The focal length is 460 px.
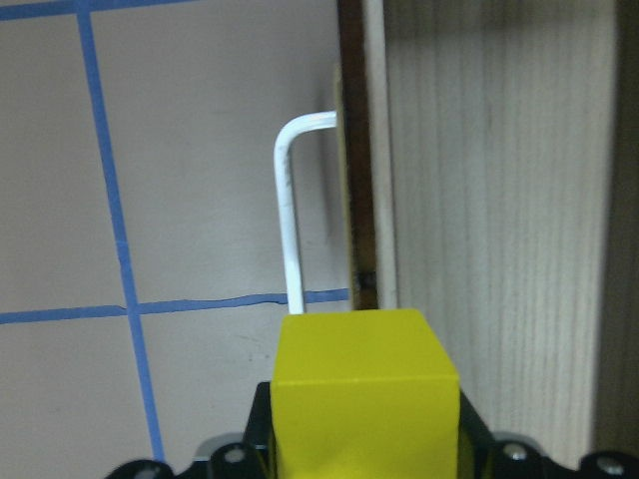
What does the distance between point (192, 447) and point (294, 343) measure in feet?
1.136

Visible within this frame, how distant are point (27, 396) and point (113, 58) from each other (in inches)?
12.16

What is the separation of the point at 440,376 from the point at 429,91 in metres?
0.165

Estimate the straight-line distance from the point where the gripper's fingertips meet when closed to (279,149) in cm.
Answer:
12.0

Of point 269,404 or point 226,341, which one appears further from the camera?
point 226,341

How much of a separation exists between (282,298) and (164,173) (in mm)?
142

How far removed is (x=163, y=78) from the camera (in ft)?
1.173

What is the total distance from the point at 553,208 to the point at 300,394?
19.2 centimetres

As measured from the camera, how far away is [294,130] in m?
0.213

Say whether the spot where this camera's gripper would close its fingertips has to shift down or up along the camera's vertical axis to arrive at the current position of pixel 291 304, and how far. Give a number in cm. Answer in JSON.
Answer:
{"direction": "up", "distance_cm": 2.5}

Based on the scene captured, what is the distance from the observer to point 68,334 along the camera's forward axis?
406mm

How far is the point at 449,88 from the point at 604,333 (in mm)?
165

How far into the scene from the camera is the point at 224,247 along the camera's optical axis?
0.387m

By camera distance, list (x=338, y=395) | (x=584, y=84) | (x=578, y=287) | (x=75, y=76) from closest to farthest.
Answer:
(x=338, y=395)
(x=584, y=84)
(x=578, y=287)
(x=75, y=76)

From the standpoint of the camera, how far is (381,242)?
213 millimetres

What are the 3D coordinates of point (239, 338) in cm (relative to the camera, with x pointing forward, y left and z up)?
(40.5, 7.3, -8.5)

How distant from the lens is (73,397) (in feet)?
1.376

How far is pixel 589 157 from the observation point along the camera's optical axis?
24.3 cm

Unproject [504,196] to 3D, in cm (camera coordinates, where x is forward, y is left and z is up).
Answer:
(24.9, -9.8, 2.4)

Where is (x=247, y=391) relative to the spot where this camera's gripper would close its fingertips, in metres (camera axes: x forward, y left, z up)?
(0.256, 0.080, -0.078)

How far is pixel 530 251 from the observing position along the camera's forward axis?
0.838 feet

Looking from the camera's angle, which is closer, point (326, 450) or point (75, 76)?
point (326, 450)

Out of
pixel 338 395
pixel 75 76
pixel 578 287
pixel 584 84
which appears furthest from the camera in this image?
pixel 75 76

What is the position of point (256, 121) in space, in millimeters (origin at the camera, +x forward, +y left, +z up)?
(364, 52, 95)

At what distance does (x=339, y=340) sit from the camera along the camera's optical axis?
0.469ft

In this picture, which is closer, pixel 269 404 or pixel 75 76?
pixel 269 404

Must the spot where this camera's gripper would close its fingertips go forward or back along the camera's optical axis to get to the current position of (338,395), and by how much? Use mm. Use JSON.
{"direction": "back", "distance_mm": 39}
